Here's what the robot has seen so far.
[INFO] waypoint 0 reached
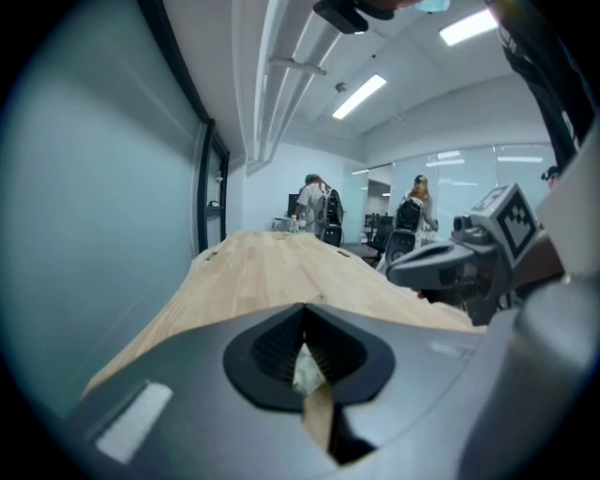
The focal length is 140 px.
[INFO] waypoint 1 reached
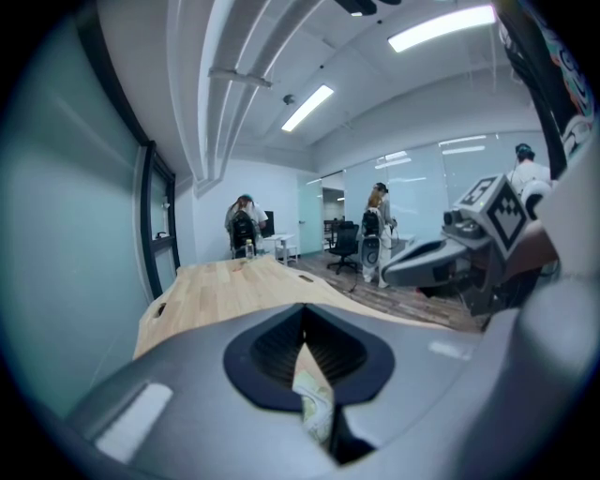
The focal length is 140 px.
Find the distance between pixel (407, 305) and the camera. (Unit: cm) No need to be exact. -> 150 centimeters.
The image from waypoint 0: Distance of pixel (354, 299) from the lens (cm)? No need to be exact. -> 36 centimeters.
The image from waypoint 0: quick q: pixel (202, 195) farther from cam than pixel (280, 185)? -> No.
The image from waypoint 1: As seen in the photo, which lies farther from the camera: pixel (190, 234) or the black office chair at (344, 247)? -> The black office chair at (344, 247).
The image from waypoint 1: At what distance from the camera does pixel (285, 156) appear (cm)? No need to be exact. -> 351 centimeters.
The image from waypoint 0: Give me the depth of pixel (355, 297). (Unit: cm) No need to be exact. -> 37 centimeters.
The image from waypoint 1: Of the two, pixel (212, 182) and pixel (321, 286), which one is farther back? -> Pixel (212, 182).
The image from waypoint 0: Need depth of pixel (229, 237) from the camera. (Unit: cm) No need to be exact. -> 94 centimeters.
